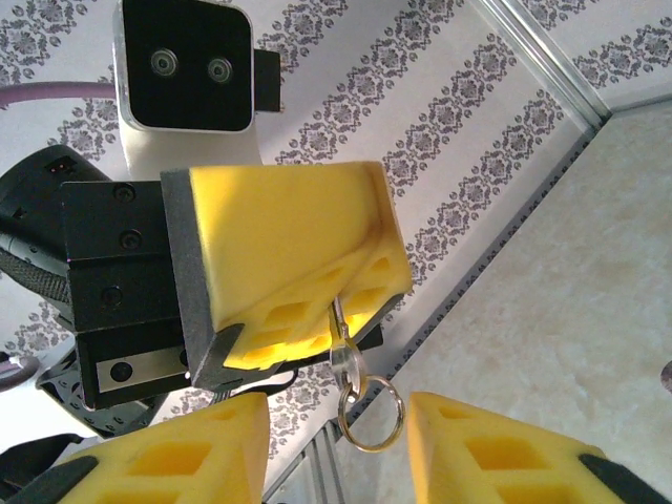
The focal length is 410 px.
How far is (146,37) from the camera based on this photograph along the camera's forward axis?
0.128 m

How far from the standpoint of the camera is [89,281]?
11.9 cm

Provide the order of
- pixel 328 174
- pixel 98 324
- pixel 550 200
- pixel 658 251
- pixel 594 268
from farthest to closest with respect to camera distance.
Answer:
pixel 550 200
pixel 594 268
pixel 658 251
pixel 98 324
pixel 328 174

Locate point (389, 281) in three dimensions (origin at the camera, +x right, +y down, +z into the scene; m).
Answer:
(0.012, 0.006, 0.093)

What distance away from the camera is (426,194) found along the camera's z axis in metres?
0.724

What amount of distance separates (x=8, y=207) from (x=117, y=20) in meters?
0.114

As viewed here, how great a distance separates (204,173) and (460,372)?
544 millimetres

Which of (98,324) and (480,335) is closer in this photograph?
(98,324)

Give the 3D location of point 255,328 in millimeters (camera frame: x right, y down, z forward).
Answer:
(-17, 15, 86)

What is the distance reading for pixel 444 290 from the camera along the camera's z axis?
75.6 centimetres

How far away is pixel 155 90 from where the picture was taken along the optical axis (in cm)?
13.2

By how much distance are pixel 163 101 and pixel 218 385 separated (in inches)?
3.62

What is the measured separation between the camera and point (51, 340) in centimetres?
64.0

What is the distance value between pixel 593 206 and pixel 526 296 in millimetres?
158

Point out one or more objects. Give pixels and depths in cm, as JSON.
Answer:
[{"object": "key", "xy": [343, 357], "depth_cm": 9.5}]

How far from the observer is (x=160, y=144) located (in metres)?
0.140

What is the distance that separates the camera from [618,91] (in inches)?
26.27

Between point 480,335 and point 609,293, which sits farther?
point 480,335
